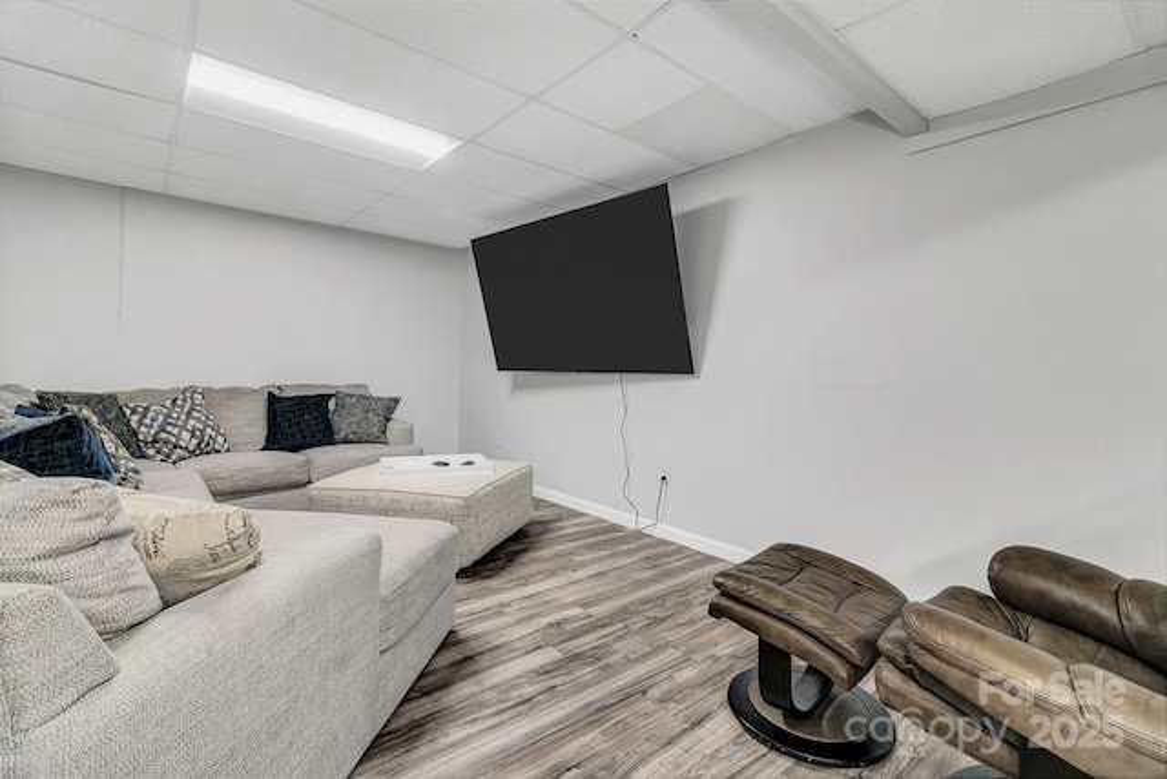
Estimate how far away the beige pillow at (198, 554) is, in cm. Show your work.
Opposite edges: (134, 547), (261, 547)
Physical size ≈ 27.0 cm
Size in pixels = 261 − 134 = 127 px
Focal length ≈ 520 px
Depth = focal length × physical size / size in pixels = 520 × 27.0 / 127 = 110.6 cm
